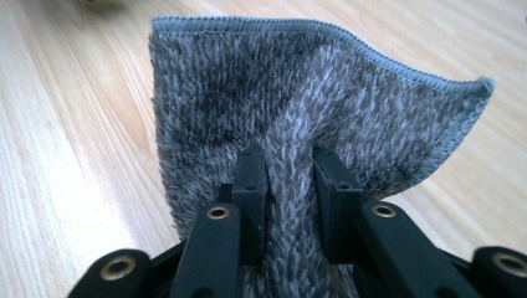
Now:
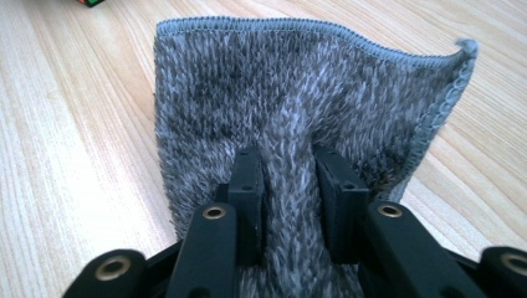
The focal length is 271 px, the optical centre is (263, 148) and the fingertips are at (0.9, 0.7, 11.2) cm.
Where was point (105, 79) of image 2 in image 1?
[99, 109]
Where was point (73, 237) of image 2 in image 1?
[71, 254]
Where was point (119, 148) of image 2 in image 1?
[113, 173]
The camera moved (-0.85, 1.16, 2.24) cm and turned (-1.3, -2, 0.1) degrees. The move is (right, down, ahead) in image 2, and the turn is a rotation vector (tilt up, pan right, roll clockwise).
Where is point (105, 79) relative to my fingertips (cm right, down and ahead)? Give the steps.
In image 1: (99, 109)
Lens distortion: small
Without the rotation = (99, 109) rotated by (1.3, 2, -0.1) degrees = (111, 104)
Parallax in y = 104 - 79 = 25 px
Pixels from centre = 104 - 148 = -44 px
Depth = (focal length · move down - pixels from centre · move ahead) / parallax = (271 · 1.16 - (-44) · 2.24) / 25 = (314.36 - (-98.56)) / 25 = 412.92 / 25 = 16.5 cm
Right of the camera = (x - centre x) · depth / focal length = (105 - 263) · 16.5 / 271 = -9.6 cm
Down from the camera = (y - centre y) · depth / focal length = (79 - 148) · 16.5 / 271 = -4.2 cm
Offset = (right, down, depth) - fingertips = (-9.6, -4.2, 16.5) - (0.9, 0.7, 11.2) = (-10.5, -4.9, 5.3) cm
Between the fingers? no
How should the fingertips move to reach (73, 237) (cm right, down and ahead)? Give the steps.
In image 1: (71, 254)
Lens distortion: small, but the parallax is too slight for a reliable depth
Depth ≈ 11.9 cm
Right of the camera = (x - centre x) · depth / focal length = (73 - 263) · 11.9 / 271 = -8.3 cm
Down from the camera = (y - centre y) · depth / focal length = (237 - 148) · 11.9 / 271 = 3.9 cm
Offset = (right, down, depth) - fingertips = (-8.3, 3.9, 11.9) - (0.9, 0.7, 11.2) = (-9.2, 3.2, 0.7) cm
Between the fingers? no
